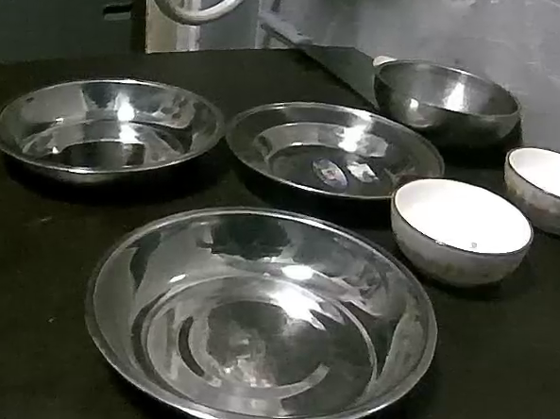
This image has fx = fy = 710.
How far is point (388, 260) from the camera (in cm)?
34.8
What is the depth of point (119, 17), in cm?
127.2
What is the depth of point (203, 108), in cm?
50.0
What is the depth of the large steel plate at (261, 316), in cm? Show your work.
Physical span ≈ 15.7 cm
Opposite edges: (86, 303), (437, 335)
Span in the image = sqrt((437 - 86)^2 + (335 - 303)^2) = 352 px
Depth = focal length * physical span / span in the image = 710 * 15.7 / 352 = 31.7 cm
